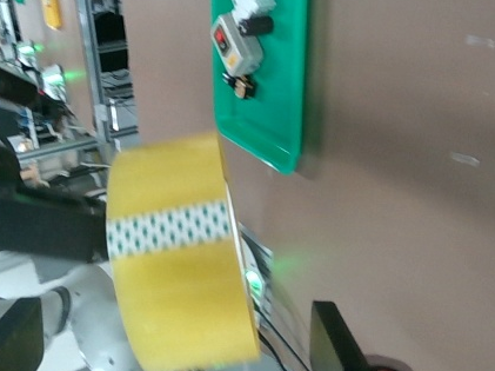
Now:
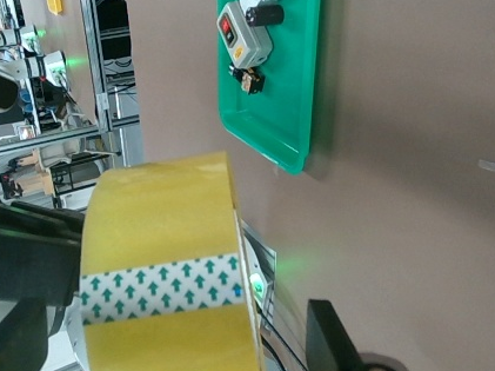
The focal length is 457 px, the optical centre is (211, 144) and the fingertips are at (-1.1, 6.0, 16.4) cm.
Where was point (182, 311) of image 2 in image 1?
[185, 246]
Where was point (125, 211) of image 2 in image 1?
[139, 175]
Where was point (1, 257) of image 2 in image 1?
[40, 220]
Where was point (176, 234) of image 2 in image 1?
[179, 188]
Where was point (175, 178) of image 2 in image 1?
[177, 151]
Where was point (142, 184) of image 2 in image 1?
[151, 157]
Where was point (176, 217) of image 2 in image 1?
[179, 176]
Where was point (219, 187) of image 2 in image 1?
[211, 157]
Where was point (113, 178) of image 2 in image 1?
[128, 155]
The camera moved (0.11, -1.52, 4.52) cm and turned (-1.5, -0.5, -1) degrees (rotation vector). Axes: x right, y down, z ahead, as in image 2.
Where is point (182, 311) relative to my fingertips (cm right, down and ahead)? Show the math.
Same point in image 1: (185, 246)
Lens distortion: small
Without the rotation = (185, 246) rotated by (1.5, 0.5, 1) degrees = (187, 233)
Shift in y = 233 − 311 = -78 px
Pixels from centre = 233 − 144 = 89 px
Depth = (focal length × move down − pixels from centre × move ahead) / shift = (457 × (-1.52) − 89 × 4.52) / (-78) = (-694.64 − 402.28) / (-78) = -1096.92 / (-78) = 14.1 cm
Right of the camera = (x − centre x) × depth / focal length = (182 − 211) × 14.1 / 457 = -0.9 cm
Down from the camera = (y − centre y) × depth / focal length = (311 − 144) × 14.1 / 457 = 5.2 cm
From the fingertips = (right, down, depth) − fingertips = (-0.9, 5.2, 14.1) − (-1.1, 6.0, 16.4) = (0.2, -0.8, -2.3) cm
Would closing now pinch that exact spot? maybe
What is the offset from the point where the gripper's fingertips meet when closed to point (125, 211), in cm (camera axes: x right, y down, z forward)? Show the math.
Same point in image 1: (139, 175)
Lens distortion: small
Without the rotation = (139, 175) rotated by (1.5, 0.5, 1) degrees = (143, 162)
Shift in y = 162 − 211 = -49 px
Pixels from centre = 162 − 144 = 18 px
Depth = (focal length × move down − pixels from centre × move ahead) / shift = (457 × (-1.52) − 18 × 4.52) / (-49) = (-694.64 − 81.36) / (-49) = -776 / (-49) = 15.8 cm
Right of the camera = (x − centre x) × depth / focal length = (125 − 211) × 15.8 / 457 = -3.0 cm
Down from the camera = (y − centre y) × depth / focal length = (211 − 144) × 15.8 / 457 = 2.3 cm
From the fingertips = (right, down, depth) − fingertips = (-3.0, 2.3, 15.8) − (-1.1, 6.0, 16.4) = (-1.9, -3.7, -0.6) cm
Would closing now pinch that exact spot? no
